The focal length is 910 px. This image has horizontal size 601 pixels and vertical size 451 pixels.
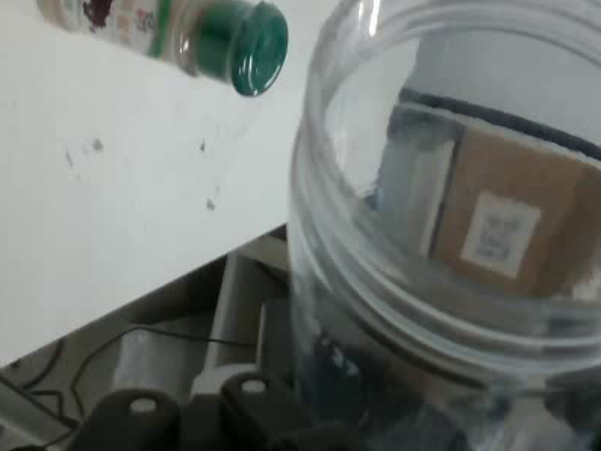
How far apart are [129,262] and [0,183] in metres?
0.124

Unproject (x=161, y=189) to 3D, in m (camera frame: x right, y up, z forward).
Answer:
(-0.079, 0.020, 0.520)

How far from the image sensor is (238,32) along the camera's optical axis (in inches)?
13.67

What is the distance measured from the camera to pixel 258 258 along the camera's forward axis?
1250 millimetres

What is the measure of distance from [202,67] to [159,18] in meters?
0.025

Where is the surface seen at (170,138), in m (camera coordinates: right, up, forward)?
(-0.073, 0.049, 0.510)

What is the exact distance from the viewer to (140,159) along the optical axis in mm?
492

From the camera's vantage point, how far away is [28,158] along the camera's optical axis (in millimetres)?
414

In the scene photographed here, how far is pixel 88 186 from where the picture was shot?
0.460 m

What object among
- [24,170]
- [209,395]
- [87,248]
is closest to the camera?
[209,395]

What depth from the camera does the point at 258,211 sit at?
63.9cm

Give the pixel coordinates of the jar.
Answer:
(513,220)

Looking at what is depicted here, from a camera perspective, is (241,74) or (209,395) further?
(241,74)

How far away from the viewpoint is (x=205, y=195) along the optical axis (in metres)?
0.567

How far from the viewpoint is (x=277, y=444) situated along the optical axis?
0.121 metres

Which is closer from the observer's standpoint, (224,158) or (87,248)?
(87,248)

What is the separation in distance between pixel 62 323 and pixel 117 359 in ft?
3.577

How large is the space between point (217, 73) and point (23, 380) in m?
1.172
